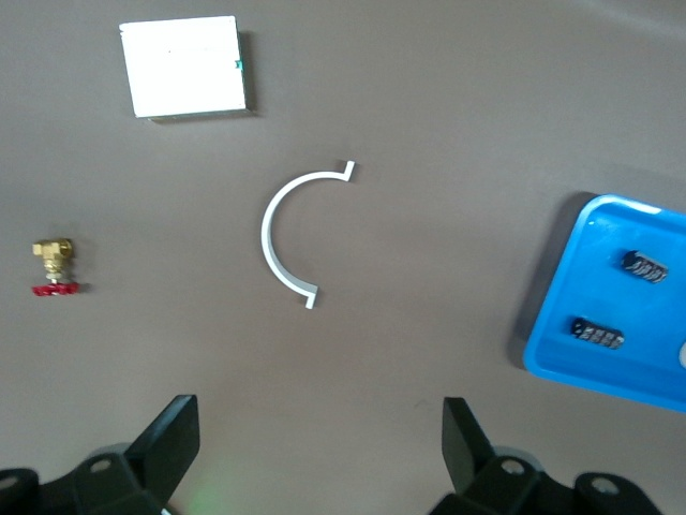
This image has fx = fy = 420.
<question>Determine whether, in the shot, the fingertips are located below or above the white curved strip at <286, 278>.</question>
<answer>below</answer>
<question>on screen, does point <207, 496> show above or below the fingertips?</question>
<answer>below</answer>
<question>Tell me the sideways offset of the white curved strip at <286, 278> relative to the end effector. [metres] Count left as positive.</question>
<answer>0.069</answer>
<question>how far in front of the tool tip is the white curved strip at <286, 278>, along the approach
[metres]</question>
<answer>0.384</answer>
